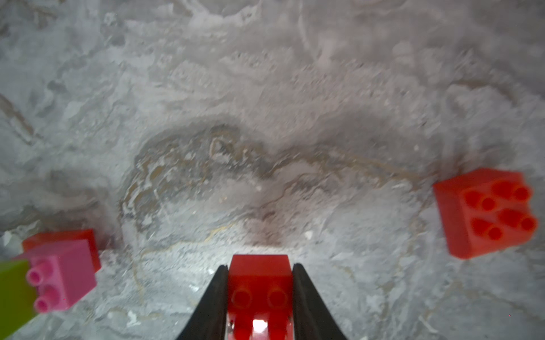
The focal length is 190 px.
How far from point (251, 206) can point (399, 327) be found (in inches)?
5.42

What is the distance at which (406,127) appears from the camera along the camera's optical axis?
123 mm

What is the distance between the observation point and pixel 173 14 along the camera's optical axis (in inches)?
4.92

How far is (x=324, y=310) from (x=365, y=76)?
0.123 m

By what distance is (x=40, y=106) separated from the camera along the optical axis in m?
0.138

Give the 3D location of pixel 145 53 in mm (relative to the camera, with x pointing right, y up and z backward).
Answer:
(-79, 72, -129)

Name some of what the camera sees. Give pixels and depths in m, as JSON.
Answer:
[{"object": "red brick", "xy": [259, 284], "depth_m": 0.080}]

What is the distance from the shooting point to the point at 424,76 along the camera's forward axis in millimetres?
119

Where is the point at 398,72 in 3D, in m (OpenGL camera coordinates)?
(0.086, 0.056, -0.120)

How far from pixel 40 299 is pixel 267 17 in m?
0.213

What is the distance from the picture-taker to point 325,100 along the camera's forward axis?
12.4 cm

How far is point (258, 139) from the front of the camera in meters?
0.130

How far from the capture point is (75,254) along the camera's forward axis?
0.406 feet

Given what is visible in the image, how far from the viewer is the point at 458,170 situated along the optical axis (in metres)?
0.124

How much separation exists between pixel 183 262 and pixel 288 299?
9.8cm
